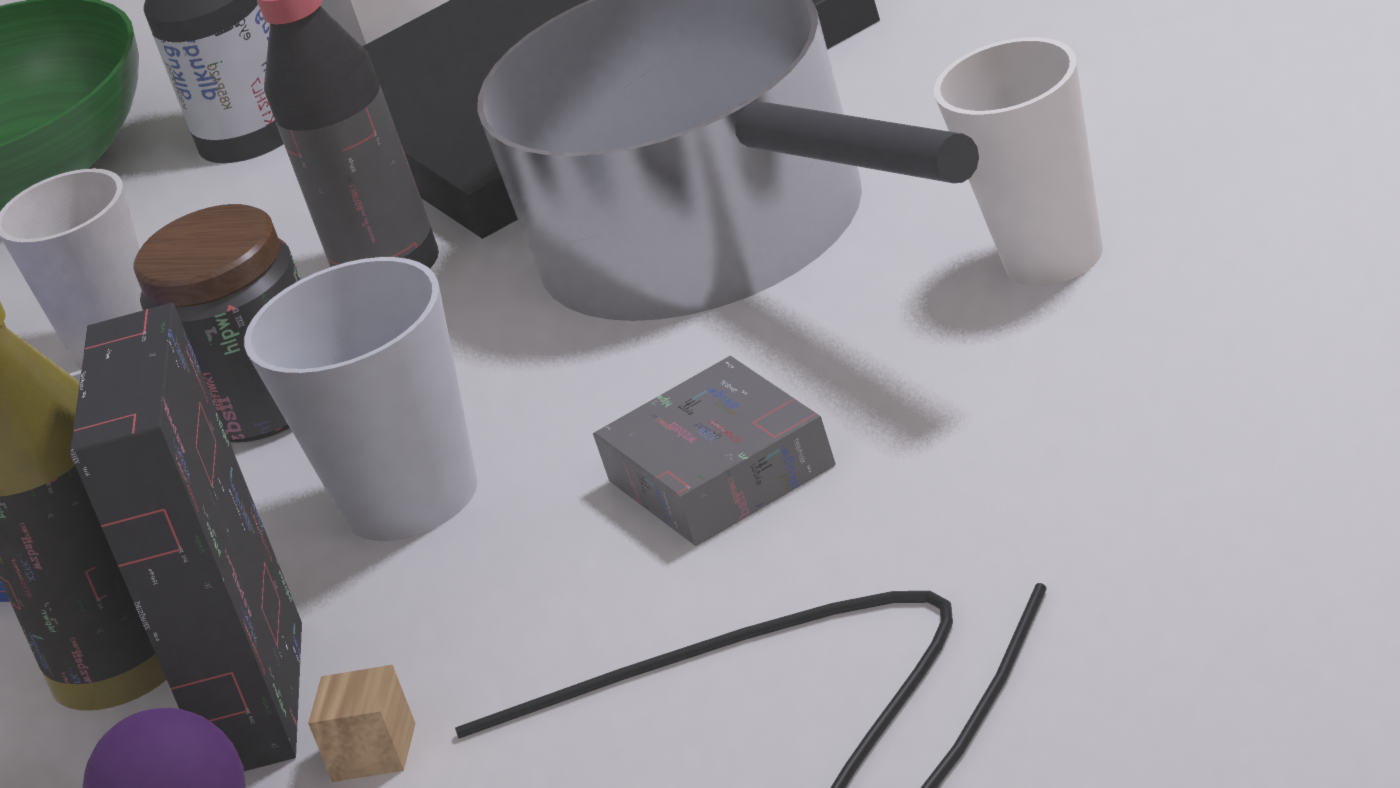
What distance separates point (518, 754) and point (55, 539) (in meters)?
0.23

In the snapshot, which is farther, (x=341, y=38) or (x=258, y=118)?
(x=258, y=118)

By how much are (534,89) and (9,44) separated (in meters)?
0.42

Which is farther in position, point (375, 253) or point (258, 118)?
point (258, 118)

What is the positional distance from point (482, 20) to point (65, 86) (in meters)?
0.26

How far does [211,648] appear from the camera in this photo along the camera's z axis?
1.76m

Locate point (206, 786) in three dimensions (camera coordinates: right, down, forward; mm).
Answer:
(-200, 159, 1716)

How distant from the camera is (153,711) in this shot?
1736 mm

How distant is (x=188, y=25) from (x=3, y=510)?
0.49 metres

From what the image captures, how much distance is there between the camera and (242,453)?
6.618 feet

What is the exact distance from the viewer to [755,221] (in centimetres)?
199.3

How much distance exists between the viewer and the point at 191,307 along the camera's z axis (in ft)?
6.51

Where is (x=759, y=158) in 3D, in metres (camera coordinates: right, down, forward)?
(0.028, -0.110, 1.980)

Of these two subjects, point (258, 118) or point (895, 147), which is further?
point (258, 118)

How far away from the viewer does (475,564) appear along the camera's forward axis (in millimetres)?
1881

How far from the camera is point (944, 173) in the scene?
1.83 m

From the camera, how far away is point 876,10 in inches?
86.73
